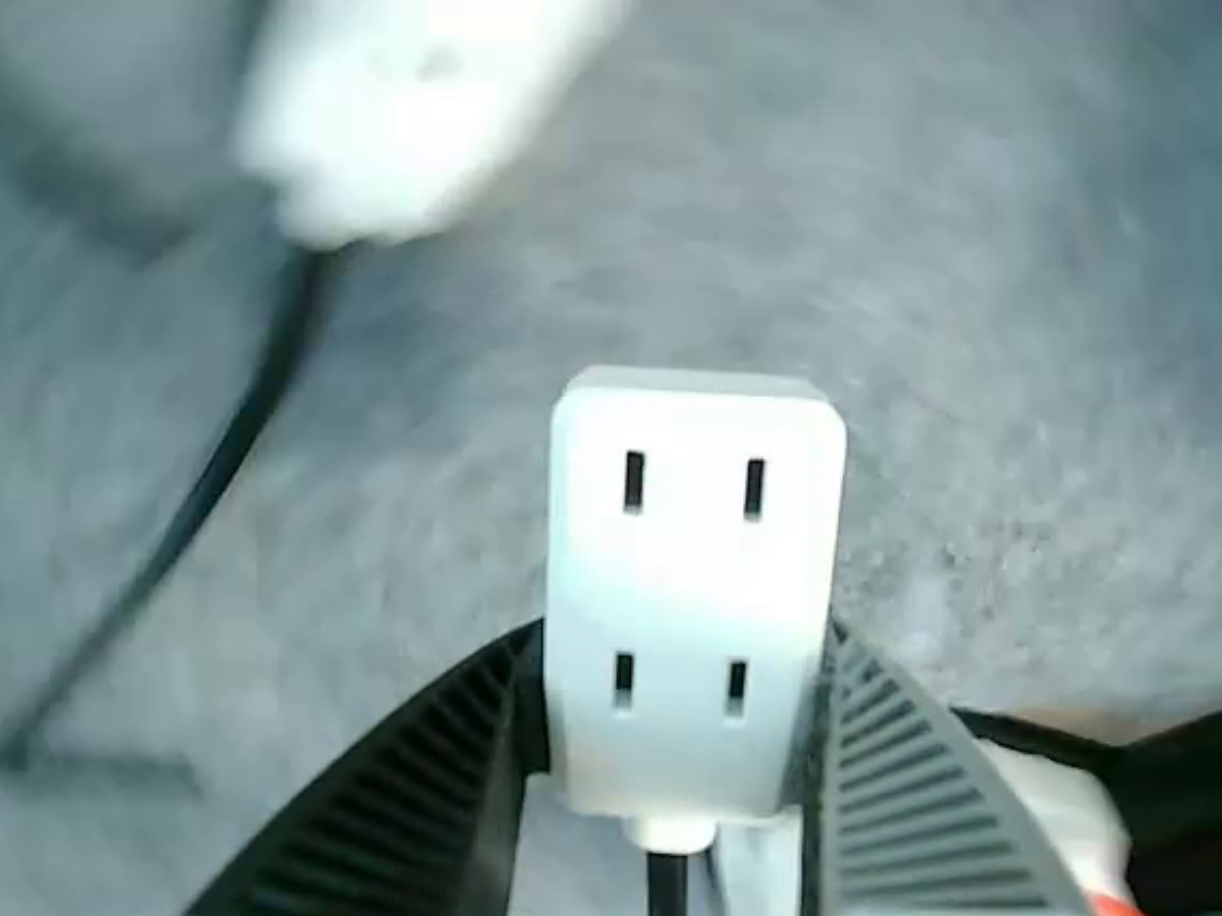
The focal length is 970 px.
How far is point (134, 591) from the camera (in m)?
0.197
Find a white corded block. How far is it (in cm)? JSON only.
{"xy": [695, 483], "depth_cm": 10.6}
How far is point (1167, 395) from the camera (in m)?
0.205
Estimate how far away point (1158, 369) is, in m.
0.201
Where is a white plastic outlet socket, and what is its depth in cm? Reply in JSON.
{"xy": [384, 113], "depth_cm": 16.1}
